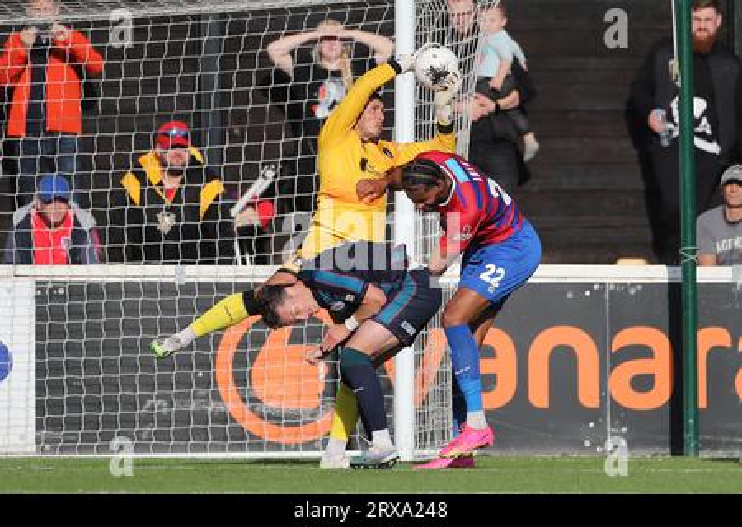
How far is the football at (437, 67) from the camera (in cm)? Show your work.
Endpoints: (412, 67), (460, 67)
Real span ≈ 27.9 cm
Span in the image = 460 - 412 = 48 px
Focal length ≈ 1900 px
Depth = focal length × real span / span in the image = 1900 × 27.9 / 48 = 1104.4 cm
